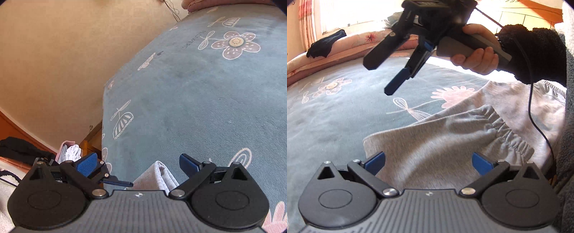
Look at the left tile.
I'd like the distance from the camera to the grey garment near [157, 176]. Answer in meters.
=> Maybe 0.204 meters.
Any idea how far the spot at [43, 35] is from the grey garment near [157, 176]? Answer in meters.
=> Straight line: 1.747 meters.
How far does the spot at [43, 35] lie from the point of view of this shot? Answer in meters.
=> About 0.976 meters from the camera.
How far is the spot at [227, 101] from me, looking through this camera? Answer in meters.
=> Roughly 0.216 meters from the viewpoint.
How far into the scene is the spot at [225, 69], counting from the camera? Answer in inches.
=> Depth: 10.0 inches.
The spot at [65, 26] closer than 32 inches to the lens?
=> nope
